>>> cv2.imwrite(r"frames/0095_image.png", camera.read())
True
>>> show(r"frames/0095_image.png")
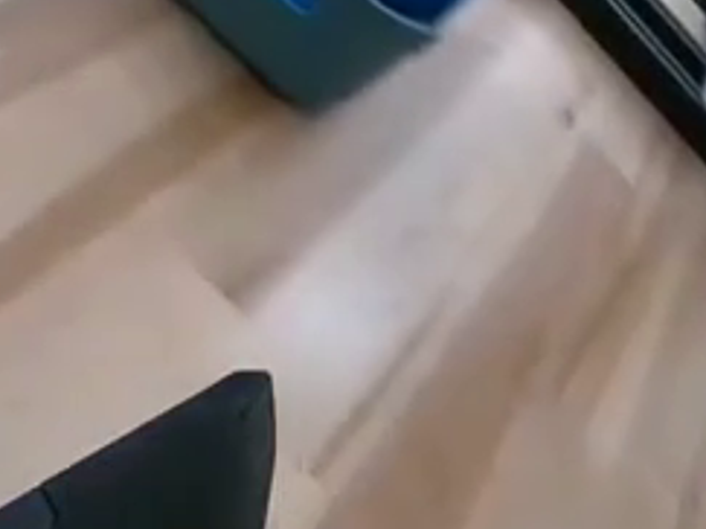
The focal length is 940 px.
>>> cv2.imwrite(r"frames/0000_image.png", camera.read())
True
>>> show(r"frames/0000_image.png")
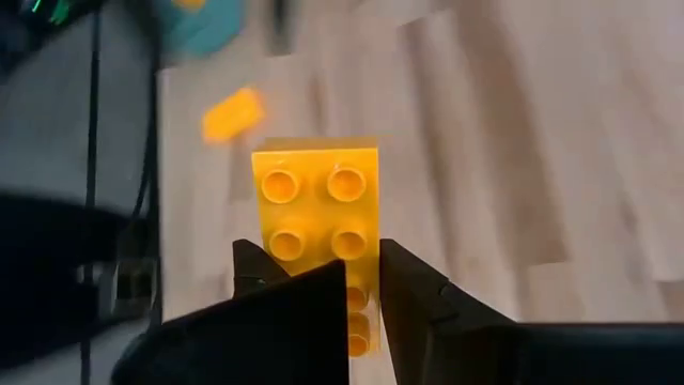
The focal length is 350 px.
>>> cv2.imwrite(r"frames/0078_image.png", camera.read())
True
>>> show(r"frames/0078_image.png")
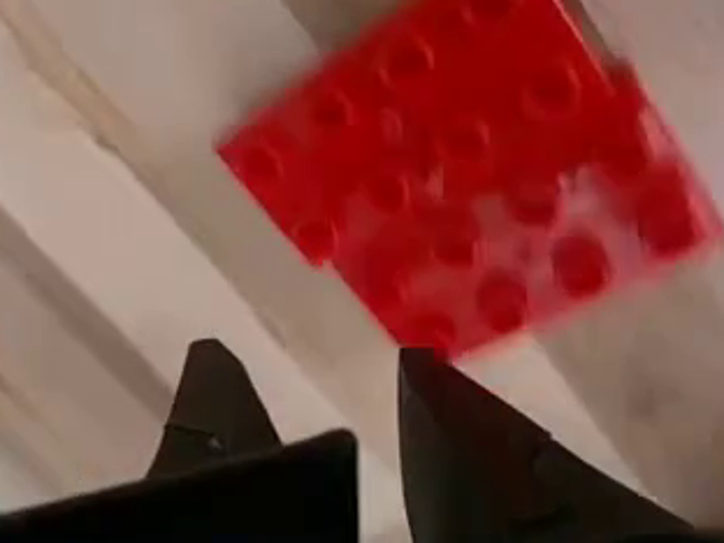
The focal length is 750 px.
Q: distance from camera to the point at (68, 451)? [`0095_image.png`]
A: 22.6 centimeters.
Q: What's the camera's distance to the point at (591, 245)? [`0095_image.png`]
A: 40.9 centimeters.
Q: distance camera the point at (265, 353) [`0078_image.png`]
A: 18.5 centimeters.
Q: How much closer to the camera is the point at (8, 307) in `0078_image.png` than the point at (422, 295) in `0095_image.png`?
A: 13.3 centimeters.
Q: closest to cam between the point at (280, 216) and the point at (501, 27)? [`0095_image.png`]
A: The point at (280, 216).
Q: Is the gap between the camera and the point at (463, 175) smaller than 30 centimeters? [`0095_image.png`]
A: No.
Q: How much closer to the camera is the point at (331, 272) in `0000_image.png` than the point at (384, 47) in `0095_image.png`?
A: 23.5 centimeters.
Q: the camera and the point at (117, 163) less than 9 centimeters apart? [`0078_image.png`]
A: No.
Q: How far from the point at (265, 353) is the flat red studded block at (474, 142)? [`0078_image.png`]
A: 8.3 centimeters.
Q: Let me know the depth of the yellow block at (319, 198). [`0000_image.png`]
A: 8.5 centimeters.
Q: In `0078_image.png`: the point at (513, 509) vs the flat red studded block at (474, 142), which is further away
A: The flat red studded block at (474, 142).
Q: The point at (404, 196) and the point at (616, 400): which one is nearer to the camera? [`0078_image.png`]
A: The point at (404, 196).
